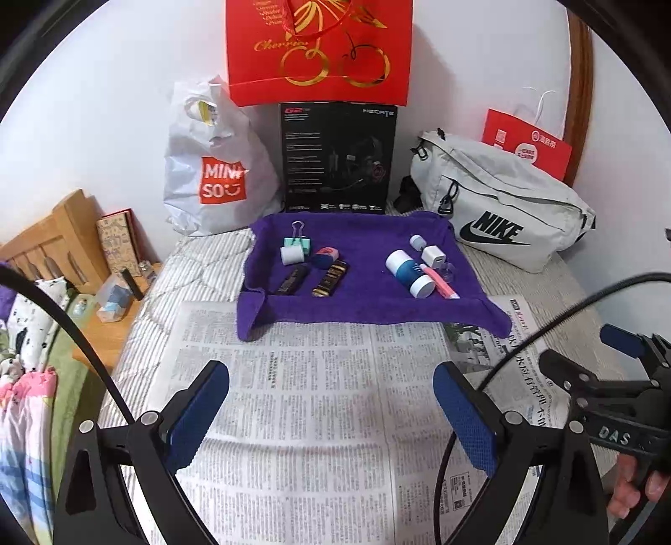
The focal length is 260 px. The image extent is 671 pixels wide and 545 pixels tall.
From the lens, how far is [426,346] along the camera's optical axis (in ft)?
0.995

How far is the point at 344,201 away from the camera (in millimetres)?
500

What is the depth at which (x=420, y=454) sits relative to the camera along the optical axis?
0.679ft

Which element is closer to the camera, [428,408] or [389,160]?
[428,408]

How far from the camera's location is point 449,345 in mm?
302

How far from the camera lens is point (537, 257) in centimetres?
37.5

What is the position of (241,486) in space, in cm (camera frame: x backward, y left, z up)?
(-17.9, 8.4, -18.4)

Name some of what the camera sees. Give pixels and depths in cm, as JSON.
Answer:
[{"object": "purple terry towel", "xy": [360, 302], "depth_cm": 30.5}]

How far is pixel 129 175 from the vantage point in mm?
497

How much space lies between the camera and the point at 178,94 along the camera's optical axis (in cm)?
25.1

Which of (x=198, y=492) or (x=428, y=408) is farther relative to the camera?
(x=428, y=408)

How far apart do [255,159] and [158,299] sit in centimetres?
27.9

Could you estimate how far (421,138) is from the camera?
429mm

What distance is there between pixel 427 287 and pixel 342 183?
0.269m

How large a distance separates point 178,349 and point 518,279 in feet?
1.877

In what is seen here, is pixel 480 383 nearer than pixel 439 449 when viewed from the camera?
No

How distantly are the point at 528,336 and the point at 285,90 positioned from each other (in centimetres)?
54.9

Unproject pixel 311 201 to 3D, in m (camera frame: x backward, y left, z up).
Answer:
(-0.497, 0.039, 0.180)
